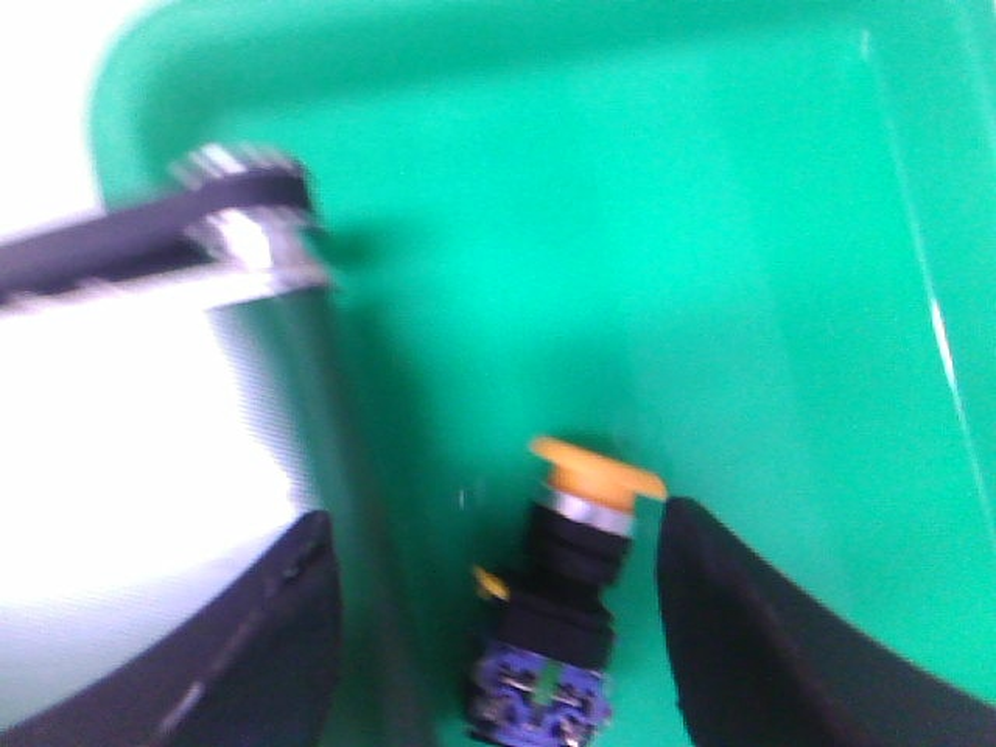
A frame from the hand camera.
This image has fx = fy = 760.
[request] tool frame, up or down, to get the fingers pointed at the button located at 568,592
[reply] down
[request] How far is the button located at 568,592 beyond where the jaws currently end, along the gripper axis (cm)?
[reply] 7.1
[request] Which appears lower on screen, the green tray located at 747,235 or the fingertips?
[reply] The fingertips
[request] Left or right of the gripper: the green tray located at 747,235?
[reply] right
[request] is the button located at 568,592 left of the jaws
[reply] No
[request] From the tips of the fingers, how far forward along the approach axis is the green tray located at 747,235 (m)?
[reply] 0.154
